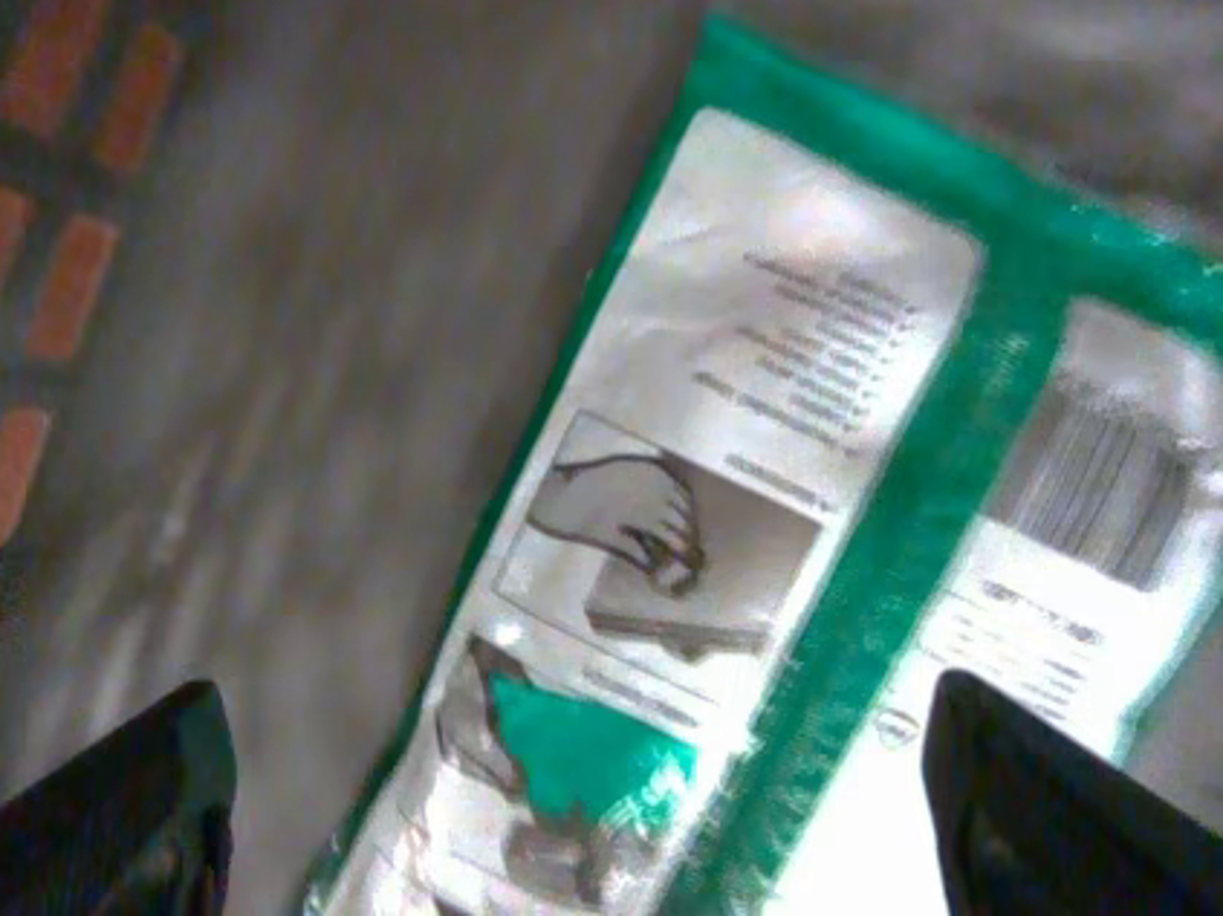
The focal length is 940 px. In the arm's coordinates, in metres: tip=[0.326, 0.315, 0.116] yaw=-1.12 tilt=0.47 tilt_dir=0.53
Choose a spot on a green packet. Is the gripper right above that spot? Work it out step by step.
Green packet: pixel (938, 414)
Where the gripper would land: (594, 582)
Error right in the image ≈ 0.064 m
Error up in the image ≈ 0.033 m
Image right, in the arm's axes = (cos(yaw), sin(yaw)) = (cos(-1.12), sin(-1.12)) = (0.436, -0.900)
Image up, in the arm's axes = (-sin(yaw), cos(yaw)) = (0.900, 0.436)
Move = error right * image right + error up * image up = 0.064 * (0.436, -0.900) + 0.033 * (0.900, 0.436) = (0.058, -0.043) m
Target = tip + move = (0.326, 0.315) + (0.058, -0.043) = (0.384, 0.272) m
Distance to move = sqrt(0.058^2 + (-0.043)^2) = 0.072 m
Lined up (within 0.02 m)? 0.072 >= 0.02, so no
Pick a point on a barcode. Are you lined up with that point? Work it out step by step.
Barcode: pixel (1091, 495)
Where the gripper would land: (594, 582)
Error right in the image ≈ 0.093 m
Error up in the image ≈ 0.017 m
Image right, in the arm's axes = (cos(yaw), sin(yaw)) = (cos(-1.12), sin(-1.12)) = (0.436, -0.900)
Image up, in the arm's axes = (-sin(yaw), cos(yaw)) = (0.900, 0.436)
Move = error right * image right + error up * image up = 0.093 * (0.436, -0.900) + 0.017 * (0.900, 0.436) = (0.056, -0.076) m
Target = tip + move = (0.326, 0.315) + (0.056, -0.076) = (0.382, 0.239) m
Distance to move = sqrt(0.056^2 + (-0.076)^2) = 0.094 m
Lined up (within 0.02 m)? 0.094 >= 0.02, so no
